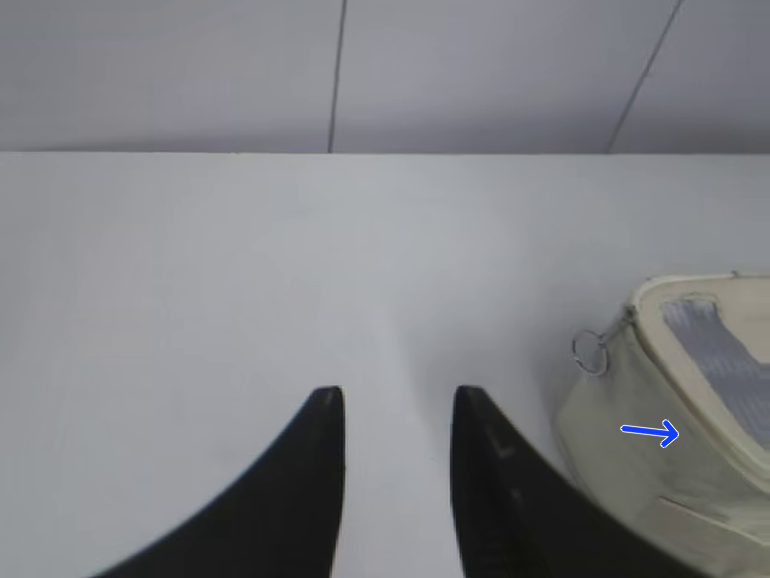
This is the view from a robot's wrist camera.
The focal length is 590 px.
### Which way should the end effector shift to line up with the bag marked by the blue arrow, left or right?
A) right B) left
A

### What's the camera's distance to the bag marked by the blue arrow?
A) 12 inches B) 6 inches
A

